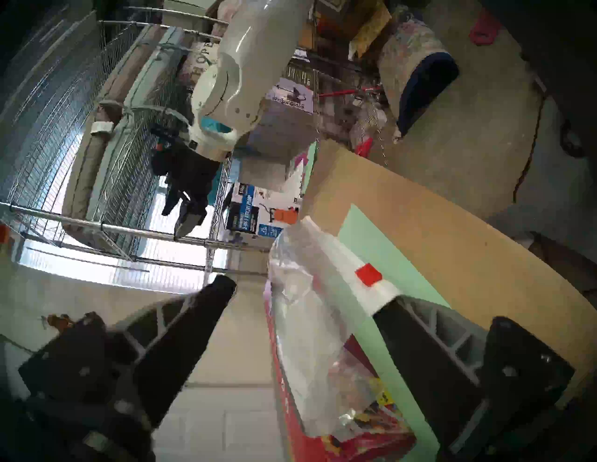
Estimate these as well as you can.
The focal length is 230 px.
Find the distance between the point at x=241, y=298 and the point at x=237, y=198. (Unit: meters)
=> 0.586 meters
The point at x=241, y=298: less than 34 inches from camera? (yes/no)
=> no
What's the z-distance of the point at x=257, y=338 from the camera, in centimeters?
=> 116.0 centimeters
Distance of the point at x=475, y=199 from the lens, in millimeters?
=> 855 millimeters
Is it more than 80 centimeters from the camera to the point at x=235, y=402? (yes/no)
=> yes
